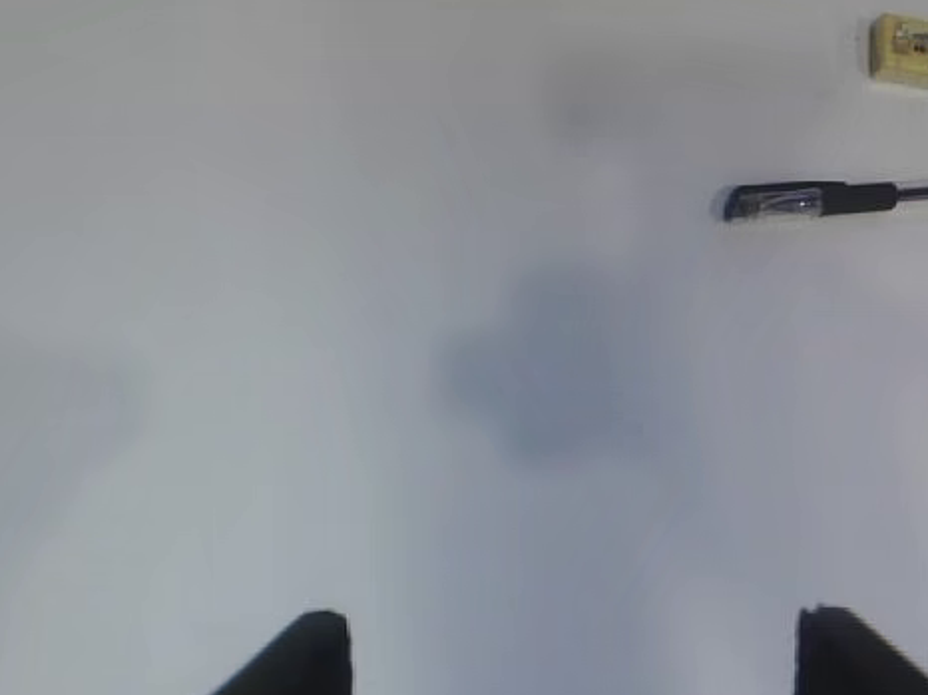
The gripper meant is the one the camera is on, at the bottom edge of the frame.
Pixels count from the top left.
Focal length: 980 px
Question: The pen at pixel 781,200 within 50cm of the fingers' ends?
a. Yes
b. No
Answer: a.

